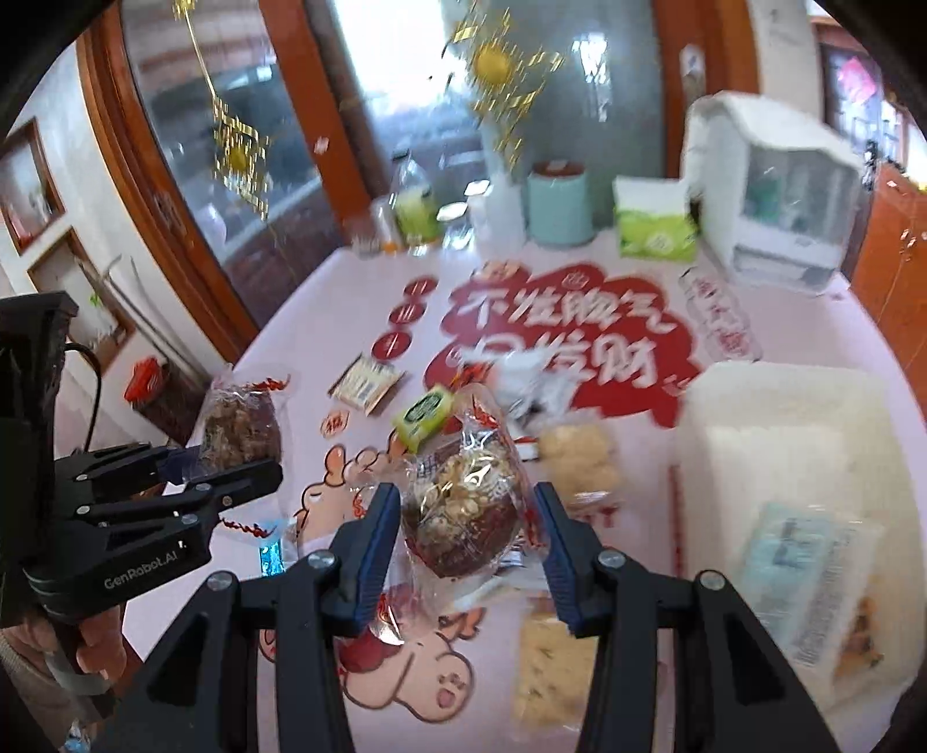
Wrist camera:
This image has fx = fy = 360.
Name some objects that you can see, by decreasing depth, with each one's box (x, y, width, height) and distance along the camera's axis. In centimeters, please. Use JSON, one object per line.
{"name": "gold hanging ornament", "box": [173, 0, 97, 221], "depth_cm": 60.2}
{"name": "green beverage bottle", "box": [390, 149, 52, 106], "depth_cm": 54.3}
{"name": "teal canister", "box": [527, 160, 68, 87], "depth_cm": 48.7}
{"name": "green snack packet", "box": [615, 209, 82, 54], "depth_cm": 45.4}
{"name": "green snack packet", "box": [392, 385, 62, 69], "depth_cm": 34.1}
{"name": "small blue packet", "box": [259, 538, 27, 38], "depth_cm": 26.4}

